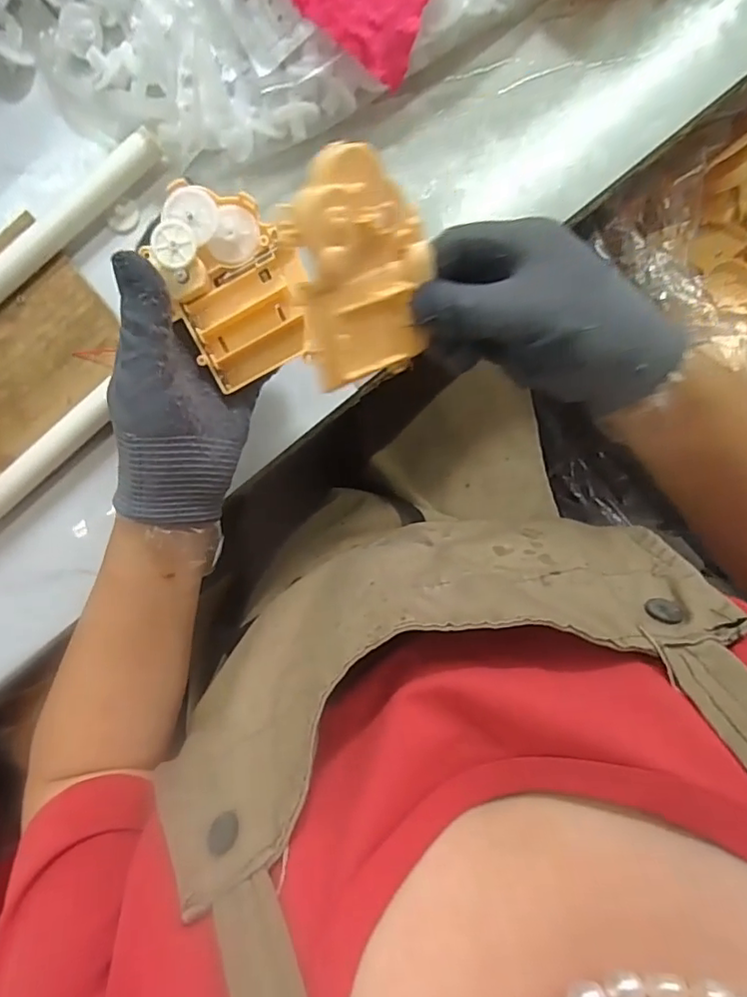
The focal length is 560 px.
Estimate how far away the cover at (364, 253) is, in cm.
24.8
